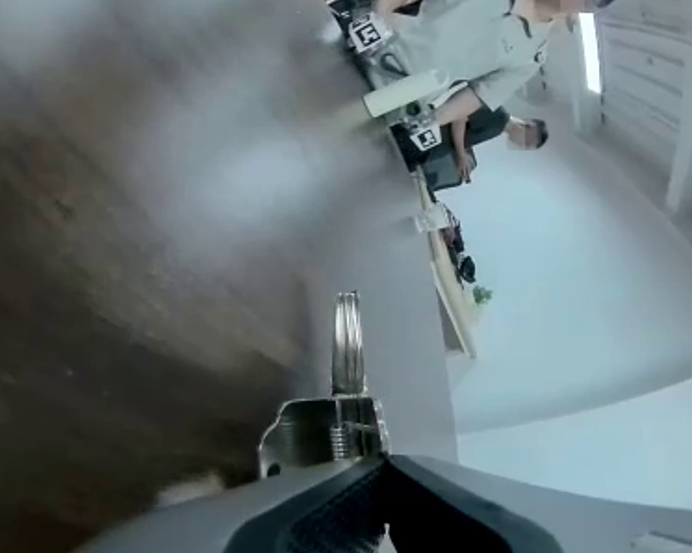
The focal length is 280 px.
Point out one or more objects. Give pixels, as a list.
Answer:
- metal clip (331, 431)

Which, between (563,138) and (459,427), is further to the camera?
(563,138)

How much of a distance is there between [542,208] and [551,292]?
0.92 meters

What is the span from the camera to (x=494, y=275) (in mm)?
2041

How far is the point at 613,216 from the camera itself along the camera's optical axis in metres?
1.73

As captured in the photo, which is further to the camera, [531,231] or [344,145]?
[531,231]

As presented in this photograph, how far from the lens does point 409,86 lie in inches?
23.90

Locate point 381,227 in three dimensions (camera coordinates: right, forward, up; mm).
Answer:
(53, 431, 76)

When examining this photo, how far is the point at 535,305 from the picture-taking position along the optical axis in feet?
5.61

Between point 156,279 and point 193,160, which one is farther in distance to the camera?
point 193,160

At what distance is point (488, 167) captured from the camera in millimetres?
2868

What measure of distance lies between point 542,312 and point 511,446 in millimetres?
968

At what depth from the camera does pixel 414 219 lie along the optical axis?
78.3cm

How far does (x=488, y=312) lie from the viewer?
188.2 centimetres

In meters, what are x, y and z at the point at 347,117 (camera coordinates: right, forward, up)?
(-0.002, 0.463, 0.272)

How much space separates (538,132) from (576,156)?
1380 millimetres

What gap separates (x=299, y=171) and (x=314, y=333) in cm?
14.4

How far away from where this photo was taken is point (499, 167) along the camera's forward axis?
2780 mm
